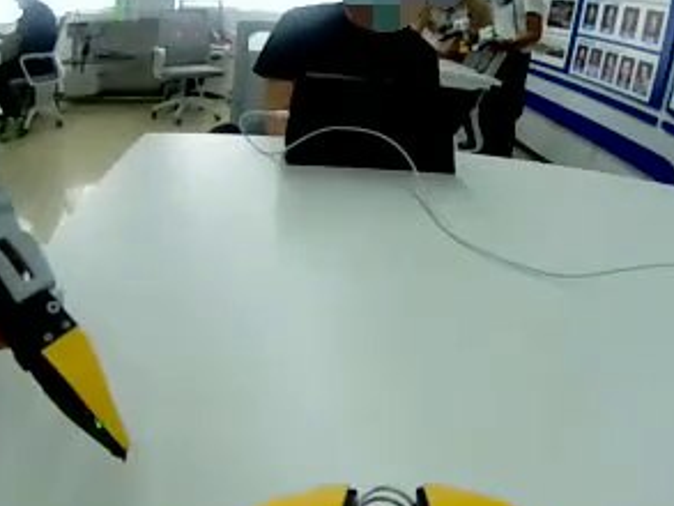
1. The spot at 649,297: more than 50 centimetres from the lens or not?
No
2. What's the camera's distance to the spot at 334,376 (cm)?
27.6 centimetres
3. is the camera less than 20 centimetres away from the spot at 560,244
No
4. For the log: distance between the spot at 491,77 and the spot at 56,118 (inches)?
135.8 inches
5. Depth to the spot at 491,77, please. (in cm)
212.9 centimetres
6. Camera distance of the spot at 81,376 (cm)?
15.4 centimetres
